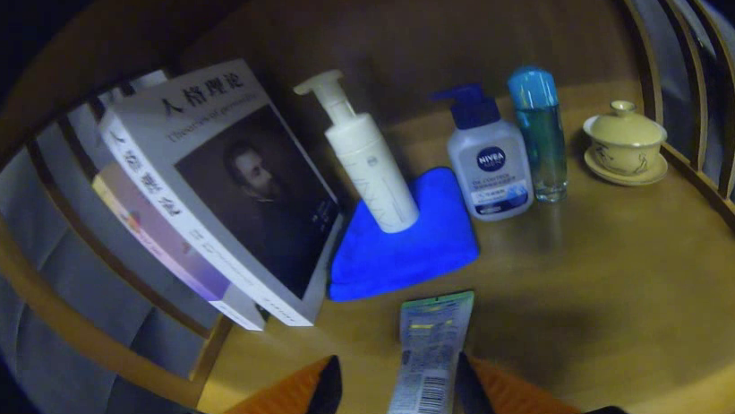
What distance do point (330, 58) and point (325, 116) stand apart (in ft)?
0.255

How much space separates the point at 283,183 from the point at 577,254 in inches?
10.29

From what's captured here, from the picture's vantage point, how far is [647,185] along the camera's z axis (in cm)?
18.3

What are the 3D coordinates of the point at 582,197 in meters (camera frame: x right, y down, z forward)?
(0.194, -0.017, 0.217)

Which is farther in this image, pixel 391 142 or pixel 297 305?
pixel 391 142

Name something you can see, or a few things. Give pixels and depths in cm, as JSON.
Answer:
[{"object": "blue cloth", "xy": [404, 243], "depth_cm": 25.3}, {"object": "blue-capped bottle", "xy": [541, 135], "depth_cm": 18.5}, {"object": "white tube", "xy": [423, 377], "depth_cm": 13.1}, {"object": "wooden countertop", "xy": [628, 288], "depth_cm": 12.9}, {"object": "white pump bottle", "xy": [366, 158], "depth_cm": 23.6}, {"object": "lidded cup", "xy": [625, 144], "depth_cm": 16.5}]

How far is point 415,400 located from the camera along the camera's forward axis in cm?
11.7

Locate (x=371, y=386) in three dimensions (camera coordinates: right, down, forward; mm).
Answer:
(-1, 141, 167)

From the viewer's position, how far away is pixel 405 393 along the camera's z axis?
125 mm

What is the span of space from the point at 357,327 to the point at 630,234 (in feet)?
0.790

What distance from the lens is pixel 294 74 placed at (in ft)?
0.974

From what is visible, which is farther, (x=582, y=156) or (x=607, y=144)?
(x=582, y=156)

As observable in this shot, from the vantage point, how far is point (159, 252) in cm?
20.5

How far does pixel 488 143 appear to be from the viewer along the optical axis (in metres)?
0.193

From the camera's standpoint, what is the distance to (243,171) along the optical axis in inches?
9.01

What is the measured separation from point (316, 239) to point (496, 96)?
0.247 m

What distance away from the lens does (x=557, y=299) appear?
15.6 centimetres

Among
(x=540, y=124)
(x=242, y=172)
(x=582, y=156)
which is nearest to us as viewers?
(x=540, y=124)
